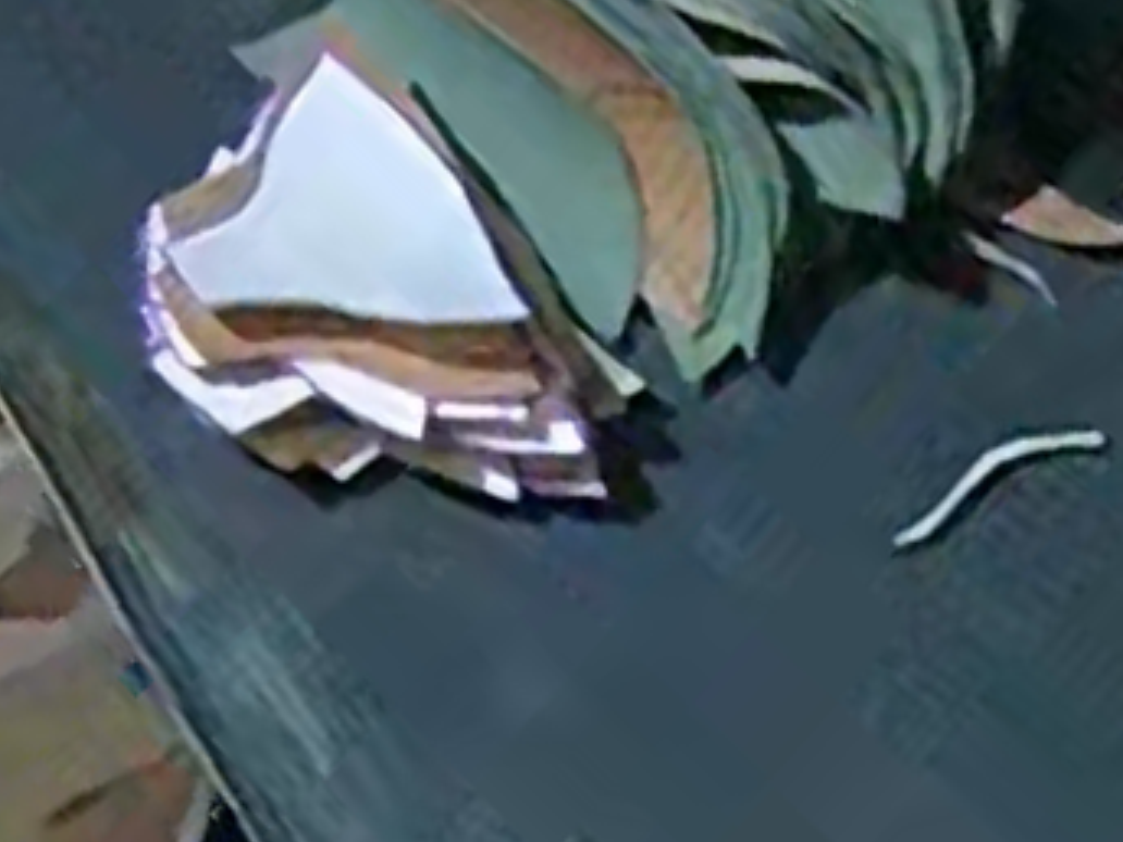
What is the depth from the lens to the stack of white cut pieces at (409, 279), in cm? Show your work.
Edges: (221, 152), (582, 502)
Physical size across the line of sight: about 9.9 cm
Size in pixels = sqrt((582 - 221)^2 + (502 - 152)^2) = 503 px
Focal length: about 1980 px
Depth = focal length * physical size / size in pixels = 1980 * 9.9 / 503 = 39.0 cm
